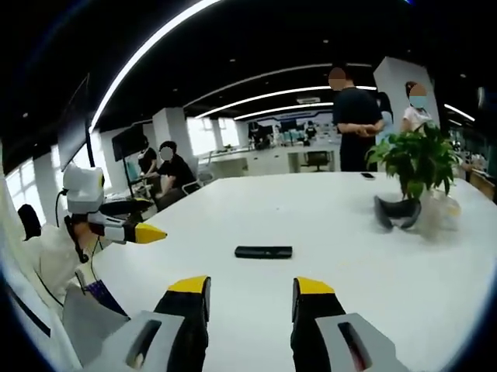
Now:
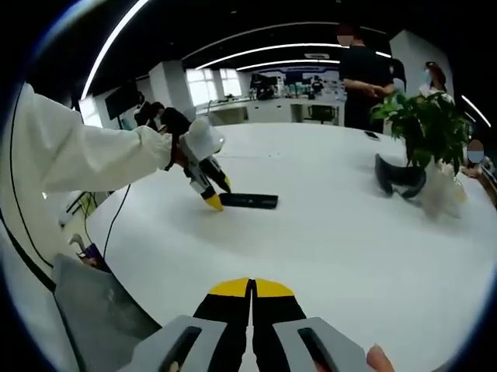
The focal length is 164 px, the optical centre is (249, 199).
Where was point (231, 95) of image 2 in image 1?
[229, 145]
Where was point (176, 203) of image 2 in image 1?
[192, 255]
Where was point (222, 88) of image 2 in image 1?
[221, 138]
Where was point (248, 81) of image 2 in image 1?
[245, 131]
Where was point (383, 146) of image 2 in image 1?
[379, 184]
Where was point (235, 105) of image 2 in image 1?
[235, 156]
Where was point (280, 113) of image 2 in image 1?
[278, 163]
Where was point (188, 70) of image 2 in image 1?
[188, 119]
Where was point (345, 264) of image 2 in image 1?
[357, 296]
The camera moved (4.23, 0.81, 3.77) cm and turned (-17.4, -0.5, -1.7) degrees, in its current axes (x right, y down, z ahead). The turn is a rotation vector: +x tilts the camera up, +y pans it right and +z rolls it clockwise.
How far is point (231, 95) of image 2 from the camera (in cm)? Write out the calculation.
Match in image 1: (229, 145)
Lens distortion: too large to triangulate
Estimated depth ≈ 415.4 cm
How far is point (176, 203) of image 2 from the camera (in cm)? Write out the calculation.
Match in image 1: (192, 255)
Lens distortion: too large to triangulate
Estimated depth ≈ 44.3 cm
